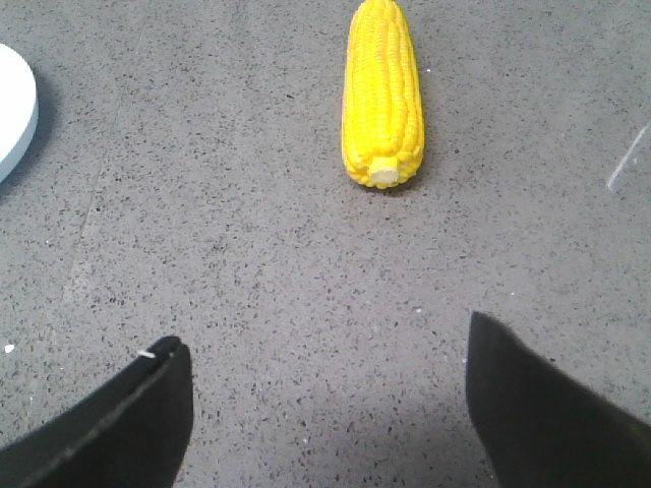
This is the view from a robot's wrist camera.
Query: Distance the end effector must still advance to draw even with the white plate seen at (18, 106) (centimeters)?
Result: 25.8 centimeters from the fingertips.
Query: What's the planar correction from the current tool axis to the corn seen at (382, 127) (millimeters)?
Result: It's 30 millimeters right and 26 millimeters up in the gripper's frame.
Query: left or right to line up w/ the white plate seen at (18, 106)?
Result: Easy: left.
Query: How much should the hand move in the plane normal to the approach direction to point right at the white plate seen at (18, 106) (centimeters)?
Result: It's 21.5 centimeters left and 3.0 centimeters up.
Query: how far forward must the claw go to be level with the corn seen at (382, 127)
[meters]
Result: 0.193 meters more.
